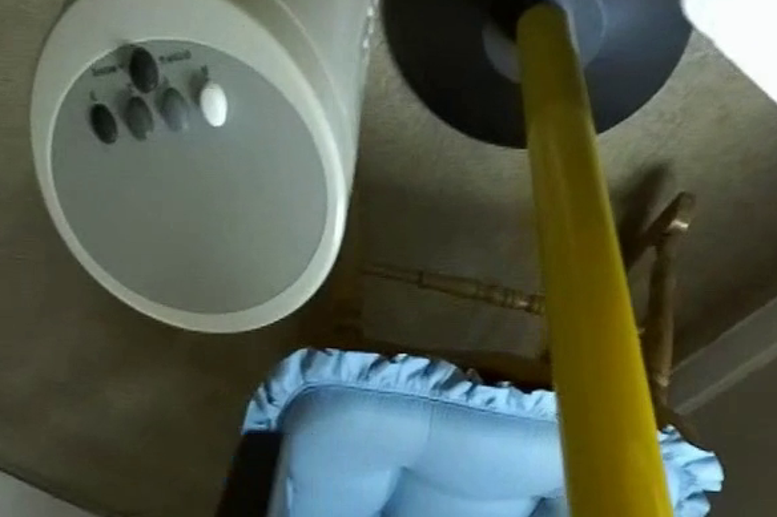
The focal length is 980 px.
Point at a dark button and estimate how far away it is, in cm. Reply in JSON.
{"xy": [103, 118], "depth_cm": 43.1}
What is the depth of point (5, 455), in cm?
171.9
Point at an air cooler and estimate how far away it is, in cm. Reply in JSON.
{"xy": [209, 43], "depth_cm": 41.1}
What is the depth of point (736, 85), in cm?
115.6
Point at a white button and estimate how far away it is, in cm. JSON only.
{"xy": [214, 103], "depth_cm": 41.8}
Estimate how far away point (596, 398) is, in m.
0.630
